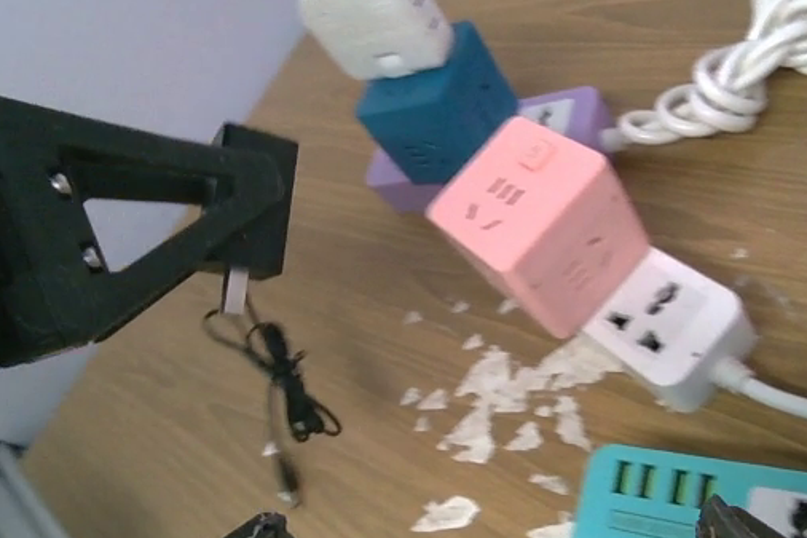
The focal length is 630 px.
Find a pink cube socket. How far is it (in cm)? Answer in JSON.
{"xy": [538, 209], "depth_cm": 23.4}
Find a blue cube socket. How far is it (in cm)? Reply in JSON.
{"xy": [433, 117], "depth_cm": 31.3}
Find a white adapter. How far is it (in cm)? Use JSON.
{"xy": [369, 8], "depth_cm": 28.4}
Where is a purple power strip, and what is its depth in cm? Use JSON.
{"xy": [578, 114], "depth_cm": 33.7}
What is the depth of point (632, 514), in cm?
22.8
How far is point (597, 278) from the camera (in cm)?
26.1
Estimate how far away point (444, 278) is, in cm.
37.6
